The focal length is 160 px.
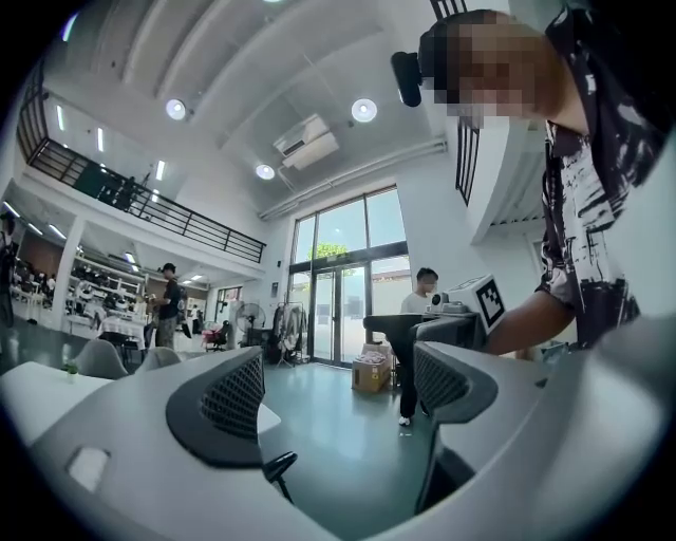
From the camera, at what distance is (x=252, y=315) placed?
4.184 meters

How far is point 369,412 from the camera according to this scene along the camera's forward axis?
166.9cm

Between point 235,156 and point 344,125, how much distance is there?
11.348 ft

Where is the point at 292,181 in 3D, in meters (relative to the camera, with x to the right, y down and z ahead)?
(-1.584, -2.882, 4.757)

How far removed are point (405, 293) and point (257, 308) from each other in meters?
4.060

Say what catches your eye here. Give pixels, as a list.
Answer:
- hall (417, 339)

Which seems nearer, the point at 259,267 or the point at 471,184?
the point at 471,184

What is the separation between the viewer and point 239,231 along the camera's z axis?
4530 millimetres

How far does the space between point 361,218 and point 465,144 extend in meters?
2.921

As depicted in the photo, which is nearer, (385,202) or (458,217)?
(458,217)

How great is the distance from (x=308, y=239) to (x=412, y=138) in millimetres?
4201

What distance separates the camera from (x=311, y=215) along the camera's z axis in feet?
16.932

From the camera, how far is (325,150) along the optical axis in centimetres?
374.1

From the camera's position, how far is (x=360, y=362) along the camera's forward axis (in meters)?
2.447

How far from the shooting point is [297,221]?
533.8 cm

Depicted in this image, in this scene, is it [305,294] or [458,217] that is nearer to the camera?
[458,217]

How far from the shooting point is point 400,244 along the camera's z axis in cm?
352.1

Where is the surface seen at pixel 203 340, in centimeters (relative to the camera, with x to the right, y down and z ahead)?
(-443.3, 234.8, 396.7)
